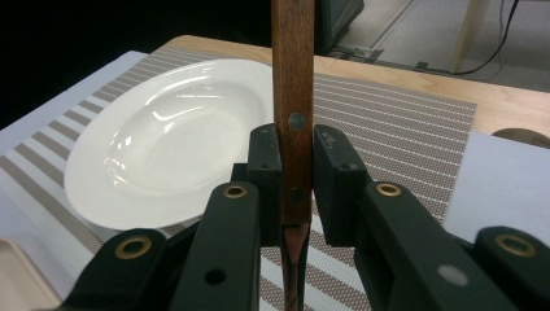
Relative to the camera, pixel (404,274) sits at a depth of 2 inches.
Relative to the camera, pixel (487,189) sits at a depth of 8 inches.
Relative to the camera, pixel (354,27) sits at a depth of 74 inches.
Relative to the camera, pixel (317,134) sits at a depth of 4 inches.
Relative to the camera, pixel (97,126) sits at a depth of 11 inches.
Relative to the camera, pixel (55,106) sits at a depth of 16 inches.
